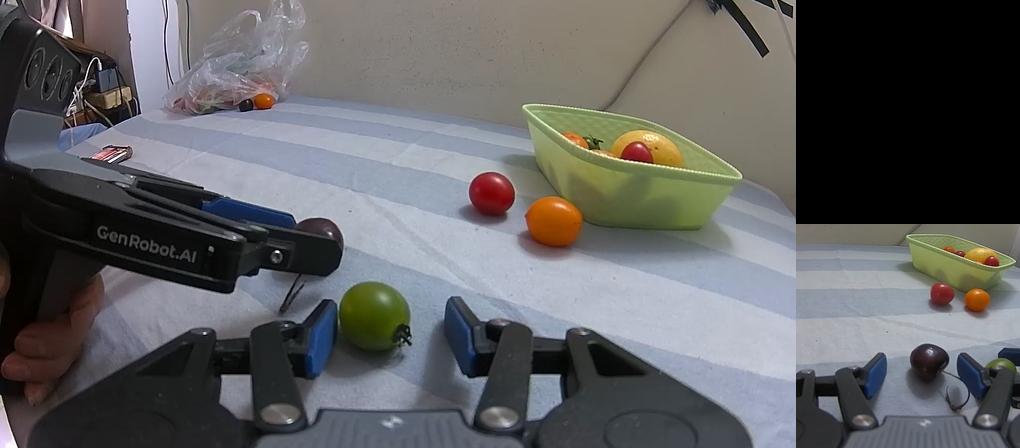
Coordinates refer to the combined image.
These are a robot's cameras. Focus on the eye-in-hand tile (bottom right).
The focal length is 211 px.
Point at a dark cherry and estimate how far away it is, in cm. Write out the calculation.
Location: (929, 362)
Opposite edges: (915, 374), (939, 347)
Size in pixels = sqrt((939 - 915)^2 + (374 - 347)^2) = 36 px
Physical size ≈ 2.7 cm
Depth = focal length * physical size / size in pixels = 211 * 2.7 / 36 = 15.8 cm
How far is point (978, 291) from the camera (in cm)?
26.3
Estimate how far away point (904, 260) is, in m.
0.391
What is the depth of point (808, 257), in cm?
32.0
